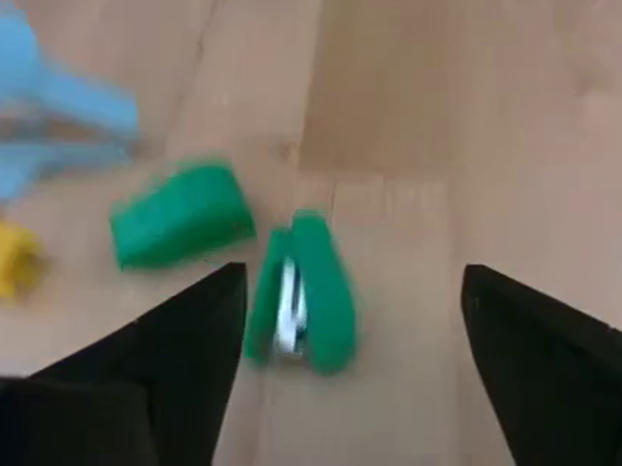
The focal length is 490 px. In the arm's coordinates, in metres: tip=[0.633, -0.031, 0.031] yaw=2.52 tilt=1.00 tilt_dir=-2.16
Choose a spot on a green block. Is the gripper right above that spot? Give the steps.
Green block: at (191, 217)
Spot straight below the gripper: (352, 295)
Offset right in the picture ≈ -0.040 m
Offset up in the picture ≈ 0.022 m
Picture right, in the arm's axes = (cos(yaw), sin(yaw)) = (cos(2.52), sin(2.52)) = (-0.813, 0.582)
Picture up, in the arm's axes = (-sin(yaw), cos(yaw)) = (-0.582, -0.813)
Move = offset right × picture right + offset up × picture up = -0.040 × (-0.813, 0.582) + 0.022 × (-0.582, -0.813) = (0.020, -0.041) m
Goal = tip + move = (0.633, -0.031) + (0.020, -0.041) = (0.653, -0.072) m
Length of the move = √(0.020² + (-0.041)²) = 0.046 m
Lined up (within 0.02 m)? 0.046 ≥ 0.02, so no
